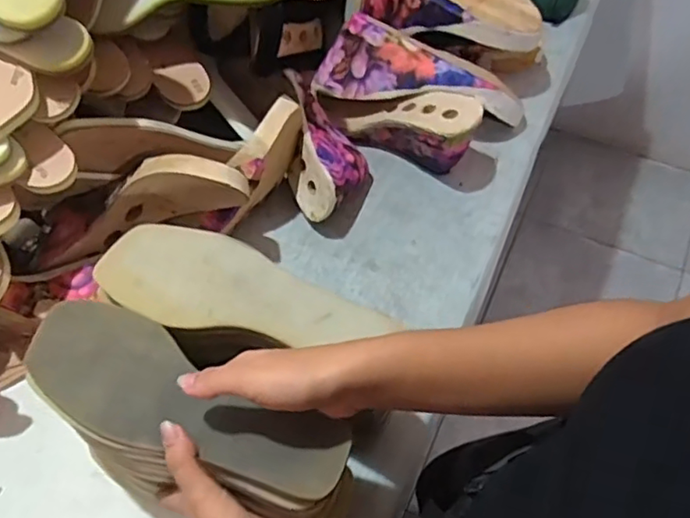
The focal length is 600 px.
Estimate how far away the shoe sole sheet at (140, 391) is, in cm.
41.4
